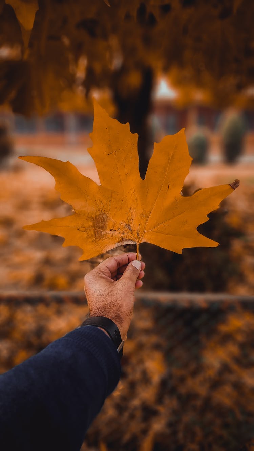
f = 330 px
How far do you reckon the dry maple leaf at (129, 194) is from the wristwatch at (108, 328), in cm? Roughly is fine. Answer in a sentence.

The distance separating the dry maple leaf at (129, 194) and the wristwatch at (108, 328) is roughly 20 cm.

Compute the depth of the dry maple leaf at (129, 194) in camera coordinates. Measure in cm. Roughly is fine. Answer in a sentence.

Along the camera's viewing axis, the dry maple leaf at (129, 194) is 48 cm out.

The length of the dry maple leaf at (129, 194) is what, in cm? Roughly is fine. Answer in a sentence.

The length of the dry maple leaf at (129, 194) is about 29 cm.

